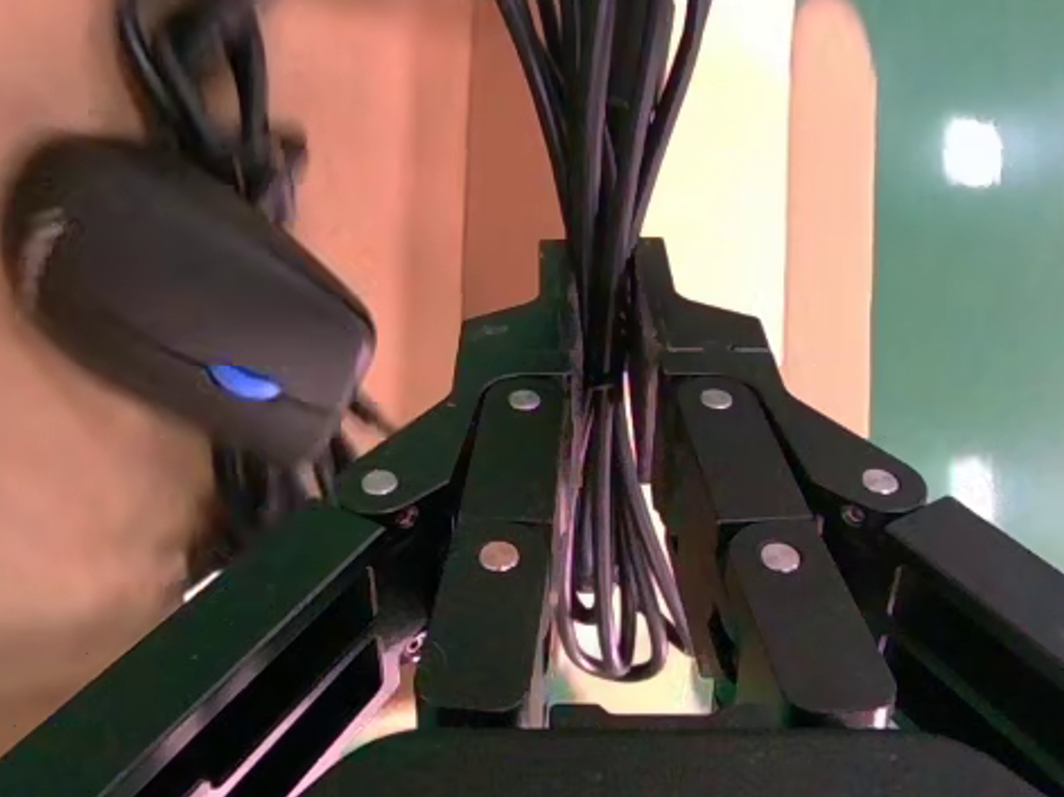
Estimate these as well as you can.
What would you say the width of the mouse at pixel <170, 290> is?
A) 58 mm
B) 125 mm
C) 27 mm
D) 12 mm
A) 58 mm
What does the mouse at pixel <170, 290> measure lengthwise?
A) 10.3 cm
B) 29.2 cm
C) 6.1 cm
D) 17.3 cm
A) 10.3 cm
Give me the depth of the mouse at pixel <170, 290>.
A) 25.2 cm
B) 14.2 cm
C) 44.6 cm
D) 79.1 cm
A) 25.2 cm
